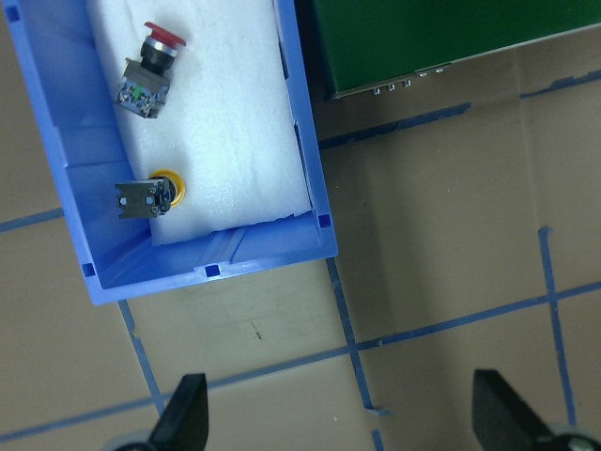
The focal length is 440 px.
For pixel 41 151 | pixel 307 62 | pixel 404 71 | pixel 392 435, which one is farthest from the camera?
pixel 392 435

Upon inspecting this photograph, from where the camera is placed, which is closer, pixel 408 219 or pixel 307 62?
pixel 307 62

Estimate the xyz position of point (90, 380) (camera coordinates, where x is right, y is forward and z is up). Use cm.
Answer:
(-25.2, 51.6, -18.1)

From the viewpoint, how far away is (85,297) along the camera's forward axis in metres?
0.496

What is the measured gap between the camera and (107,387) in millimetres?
518

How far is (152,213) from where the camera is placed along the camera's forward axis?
36.8 cm

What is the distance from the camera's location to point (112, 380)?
1.694ft

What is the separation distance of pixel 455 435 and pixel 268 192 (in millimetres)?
388

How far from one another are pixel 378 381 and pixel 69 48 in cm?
47.4

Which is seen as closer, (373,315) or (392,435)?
(373,315)

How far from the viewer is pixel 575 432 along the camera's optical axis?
536 mm

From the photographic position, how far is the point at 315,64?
43.6 cm

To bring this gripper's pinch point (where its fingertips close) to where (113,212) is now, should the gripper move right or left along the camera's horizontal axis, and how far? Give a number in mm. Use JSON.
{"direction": "left", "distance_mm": 182}

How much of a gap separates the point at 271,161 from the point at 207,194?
0.074 m

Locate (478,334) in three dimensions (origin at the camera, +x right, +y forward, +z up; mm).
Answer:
(209, 519, -127)

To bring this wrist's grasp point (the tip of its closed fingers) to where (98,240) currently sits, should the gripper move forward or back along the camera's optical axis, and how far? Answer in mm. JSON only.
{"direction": "forward", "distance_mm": 197}

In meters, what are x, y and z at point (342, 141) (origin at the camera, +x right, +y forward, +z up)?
(0.042, 0.468, 0.092)

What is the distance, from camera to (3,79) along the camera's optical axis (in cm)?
44.9

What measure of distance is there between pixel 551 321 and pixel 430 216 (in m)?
0.201

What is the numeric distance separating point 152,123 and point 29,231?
7.66 inches

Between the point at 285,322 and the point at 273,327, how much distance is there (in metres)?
0.014

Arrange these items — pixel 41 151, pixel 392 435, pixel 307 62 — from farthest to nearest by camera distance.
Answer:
pixel 392 435 → pixel 41 151 → pixel 307 62

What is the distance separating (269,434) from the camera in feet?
1.763

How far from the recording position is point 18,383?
51.4cm

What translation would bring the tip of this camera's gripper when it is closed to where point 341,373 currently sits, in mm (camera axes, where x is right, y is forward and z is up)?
(34, 363, -118)

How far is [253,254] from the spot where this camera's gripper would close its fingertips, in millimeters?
212
